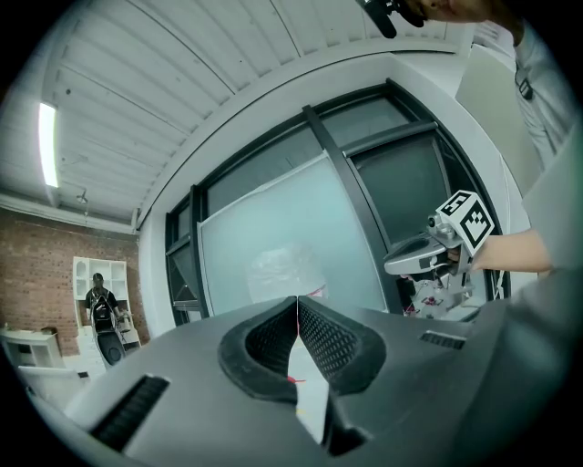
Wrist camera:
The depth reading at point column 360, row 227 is eighty-five centimetres.
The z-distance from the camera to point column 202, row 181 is one hundred fifty-seven centimetres.
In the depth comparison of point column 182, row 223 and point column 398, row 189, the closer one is point column 398, row 189.
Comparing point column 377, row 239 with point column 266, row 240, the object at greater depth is point column 266, row 240.
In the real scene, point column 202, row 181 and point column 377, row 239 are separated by two hundred centimetres, point to point.
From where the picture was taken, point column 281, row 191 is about one hundred twelve centimetres away.
